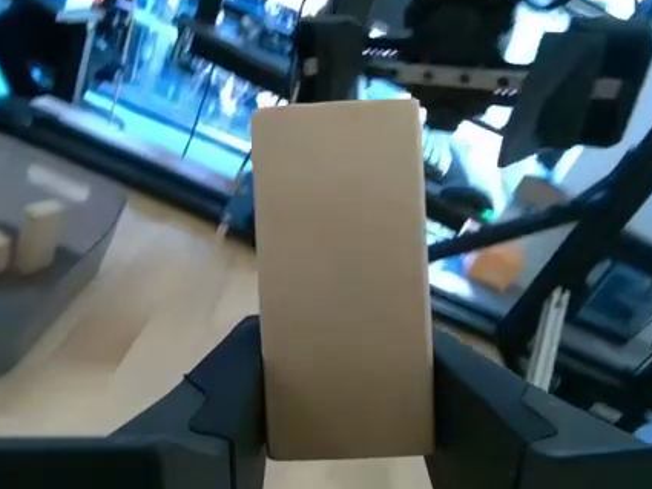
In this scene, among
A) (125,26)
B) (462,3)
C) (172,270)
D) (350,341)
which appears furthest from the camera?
(125,26)

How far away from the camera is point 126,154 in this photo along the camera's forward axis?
66.5 cm

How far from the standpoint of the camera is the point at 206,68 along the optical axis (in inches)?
42.08

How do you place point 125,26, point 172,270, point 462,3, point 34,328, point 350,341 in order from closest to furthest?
point 350,341 < point 462,3 < point 34,328 < point 172,270 < point 125,26

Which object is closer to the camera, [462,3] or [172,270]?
[462,3]

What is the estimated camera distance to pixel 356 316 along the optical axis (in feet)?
0.28

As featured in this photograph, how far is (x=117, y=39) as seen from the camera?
2.27 m

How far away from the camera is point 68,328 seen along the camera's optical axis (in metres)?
0.39

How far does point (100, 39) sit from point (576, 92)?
2.34 metres

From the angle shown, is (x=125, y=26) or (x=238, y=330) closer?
(x=238, y=330)

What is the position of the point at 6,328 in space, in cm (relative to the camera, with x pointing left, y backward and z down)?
(20.0, -29.5, 5.3)

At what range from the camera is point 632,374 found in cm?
75.3

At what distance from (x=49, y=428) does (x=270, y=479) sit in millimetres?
157

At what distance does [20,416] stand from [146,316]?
0.482 feet

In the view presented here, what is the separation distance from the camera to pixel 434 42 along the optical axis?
0.30 m

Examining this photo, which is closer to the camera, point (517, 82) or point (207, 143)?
point (517, 82)

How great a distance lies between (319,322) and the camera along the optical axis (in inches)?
3.36

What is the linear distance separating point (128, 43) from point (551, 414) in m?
2.72

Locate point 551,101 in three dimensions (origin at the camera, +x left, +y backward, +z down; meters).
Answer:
(-0.113, -0.259, -0.072)

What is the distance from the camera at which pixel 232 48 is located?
1034 millimetres

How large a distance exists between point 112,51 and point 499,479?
266.3 centimetres

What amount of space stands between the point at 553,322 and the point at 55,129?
0.71 m

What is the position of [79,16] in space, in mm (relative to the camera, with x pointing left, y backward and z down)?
(915, -1786, -846)
